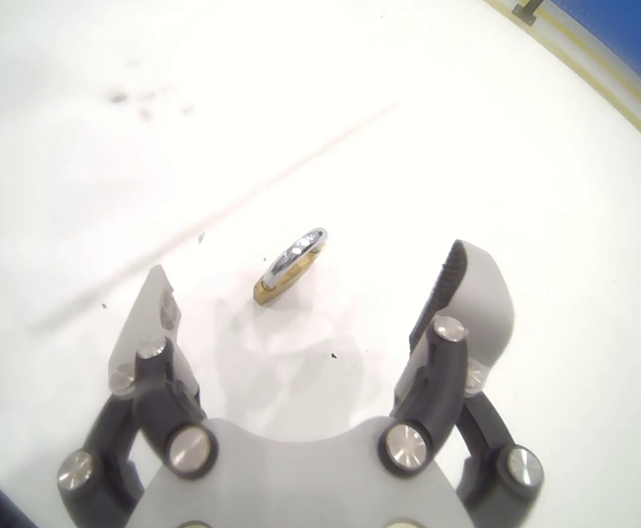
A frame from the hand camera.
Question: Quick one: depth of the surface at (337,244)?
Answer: about 19.6 centimetres

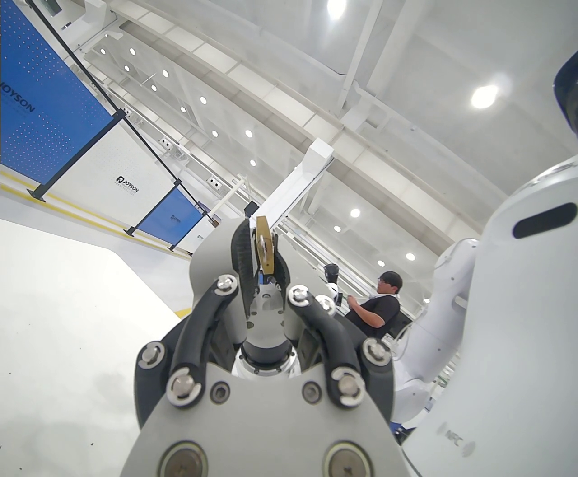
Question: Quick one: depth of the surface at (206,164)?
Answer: about 718.6 centimetres

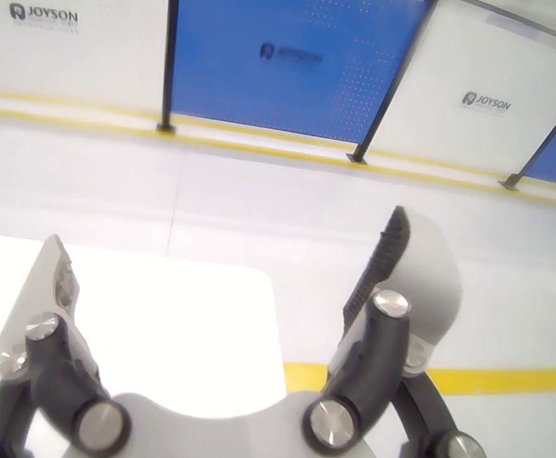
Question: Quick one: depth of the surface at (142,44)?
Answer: about 167.0 centimetres

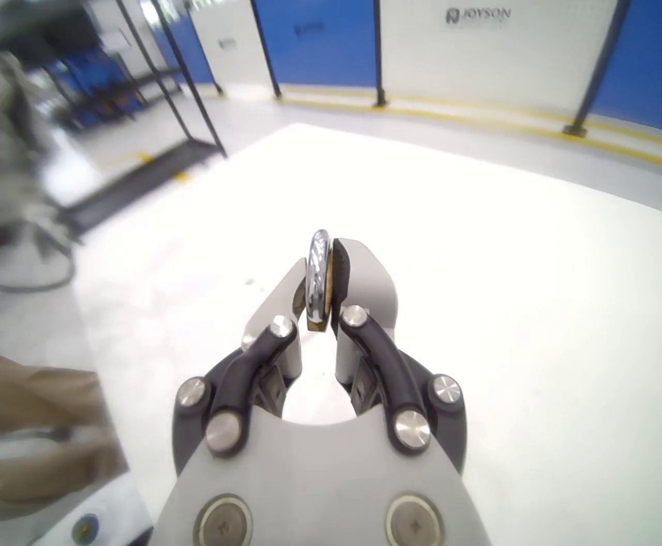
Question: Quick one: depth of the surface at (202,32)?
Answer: about 284.2 centimetres

